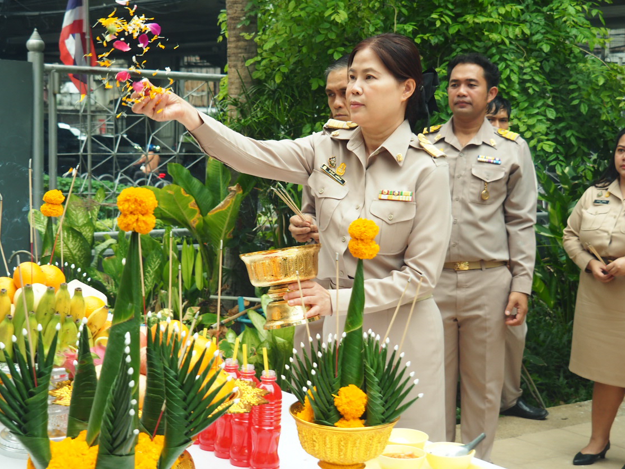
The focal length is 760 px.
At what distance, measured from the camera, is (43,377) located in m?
1.15

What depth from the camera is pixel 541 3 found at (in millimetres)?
5064

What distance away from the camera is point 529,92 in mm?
4817

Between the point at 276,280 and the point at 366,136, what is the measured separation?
28.1 inches

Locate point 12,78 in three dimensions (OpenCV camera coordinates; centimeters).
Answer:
(-194, -101, 498)

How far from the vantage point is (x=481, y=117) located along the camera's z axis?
11.4ft

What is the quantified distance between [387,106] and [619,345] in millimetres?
2173

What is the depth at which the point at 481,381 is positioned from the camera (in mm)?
3403

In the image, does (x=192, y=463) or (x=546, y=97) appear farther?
(x=546, y=97)

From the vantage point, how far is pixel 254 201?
543cm

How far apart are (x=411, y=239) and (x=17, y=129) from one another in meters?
3.71

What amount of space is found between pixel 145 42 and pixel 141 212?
0.52 meters

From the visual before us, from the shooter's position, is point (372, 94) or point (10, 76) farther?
point (10, 76)

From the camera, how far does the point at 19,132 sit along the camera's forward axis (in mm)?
5019

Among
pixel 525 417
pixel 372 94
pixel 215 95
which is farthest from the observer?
pixel 215 95

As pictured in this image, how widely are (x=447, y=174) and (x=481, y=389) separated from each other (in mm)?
1584

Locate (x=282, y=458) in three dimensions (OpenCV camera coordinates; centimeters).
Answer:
(-6, 48, 165)

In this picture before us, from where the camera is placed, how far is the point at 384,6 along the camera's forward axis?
485 centimetres

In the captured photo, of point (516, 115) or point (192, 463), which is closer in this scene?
point (192, 463)

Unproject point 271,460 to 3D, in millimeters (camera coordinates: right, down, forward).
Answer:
(-83, 461, 1559)

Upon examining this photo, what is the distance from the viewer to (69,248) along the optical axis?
4.36m

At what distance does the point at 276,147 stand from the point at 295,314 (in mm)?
675

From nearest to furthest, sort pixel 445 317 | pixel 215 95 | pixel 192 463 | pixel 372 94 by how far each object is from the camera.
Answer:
pixel 192 463 < pixel 372 94 < pixel 445 317 < pixel 215 95
